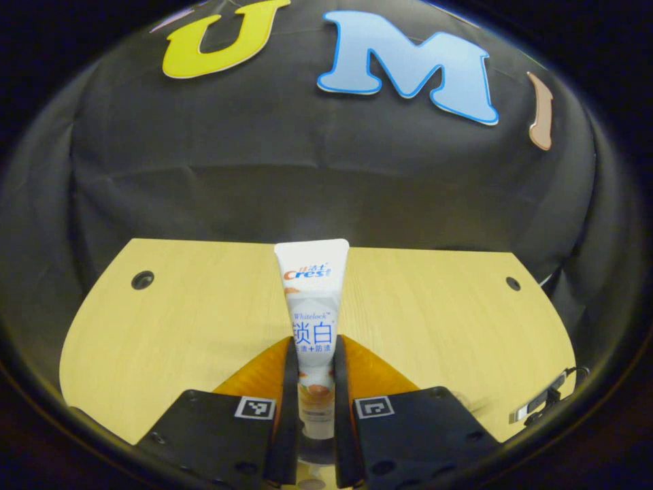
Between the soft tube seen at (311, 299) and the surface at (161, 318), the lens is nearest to the soft tube seen at (311, 299).
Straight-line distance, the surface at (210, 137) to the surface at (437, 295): 0.634 m.
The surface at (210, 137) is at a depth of 0.383 m.
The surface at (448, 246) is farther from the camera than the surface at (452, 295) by 0.171 m.
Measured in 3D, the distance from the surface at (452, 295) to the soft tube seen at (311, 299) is 0.433 m.
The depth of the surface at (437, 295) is 0.414 m.
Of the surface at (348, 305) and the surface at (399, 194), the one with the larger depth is the surface at (399, 194).
